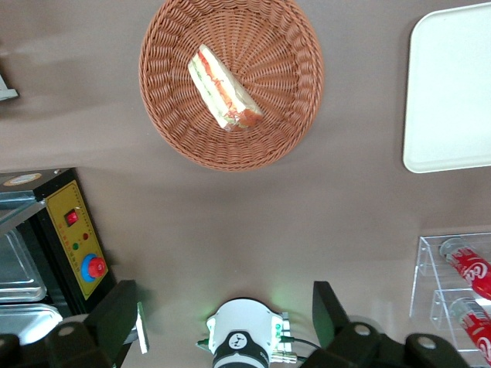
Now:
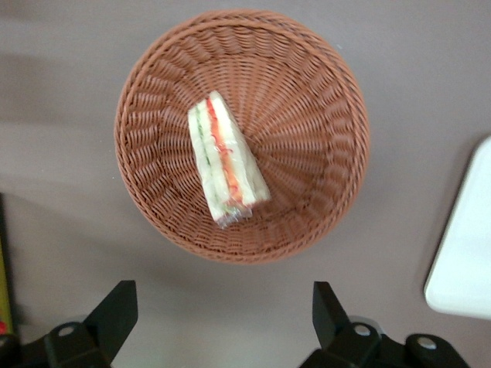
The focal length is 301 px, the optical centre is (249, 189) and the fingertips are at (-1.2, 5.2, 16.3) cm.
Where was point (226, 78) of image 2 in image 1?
[207, 33]
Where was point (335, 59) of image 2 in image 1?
out of view
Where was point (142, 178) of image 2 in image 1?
[169, 124]
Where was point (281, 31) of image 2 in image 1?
out of view
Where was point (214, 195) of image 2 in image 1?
[218, 112]
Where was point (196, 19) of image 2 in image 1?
out of view
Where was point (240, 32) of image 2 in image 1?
out of view
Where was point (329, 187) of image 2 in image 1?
[303, 94]
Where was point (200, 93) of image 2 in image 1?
[192, 50]
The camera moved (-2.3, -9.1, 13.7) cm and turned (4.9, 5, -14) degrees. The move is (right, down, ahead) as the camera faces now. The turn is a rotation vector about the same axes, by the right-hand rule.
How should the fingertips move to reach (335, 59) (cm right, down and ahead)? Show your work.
Same point in image 1: out of view, so can't triangulate
Depth by eye ≈ 30.2 cm
Right of the camera ≈ 8.7 cm
Down from the camera ≈ -13.2 cm
From the fingertips = (right, down, depth) − fingertips = (8.7, -13.2, 30.2) − (-1.2, 5.2, 16.3) = (9.9, -18.4, 13.9) cm
Between the fingers? no
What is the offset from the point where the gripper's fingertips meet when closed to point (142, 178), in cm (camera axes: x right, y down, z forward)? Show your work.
Same point in image 1: (169, 124)
Lens distortion: small
Without the rotation = (169, 124) rotated by (-4.9, -5, 14) degrees = (157, 128)
Parallax in y = 128 − 178 = -50 px
Pixels from centre = 128 − 189 = -61 px
Depth = (focal length × move down − pixels from centre × move ahead) / parallax = (301 × (-9.1) − (-61) × 13.7) / (-50) = (-2739.1 − (-835.7)) / (-50) = -1903.4 / (-50) = 38.1 cm
Right of the camera = (x − centre x) × depth / focal length = (142 − 249) × 38.1 / 301 = -13.5 cm
Down from the camera = (y − centre y) × depth / focal length = (178 − 189) × 38.1 / 301 = -1.4 cm
From the fingertips = (right, down, depth) − fingertips = (-13.5, -1.4, 38.1) − (-1.2, 5.2, 16.3) = (-12.3, -6.6, 21.8) cm
Between the fingers? no
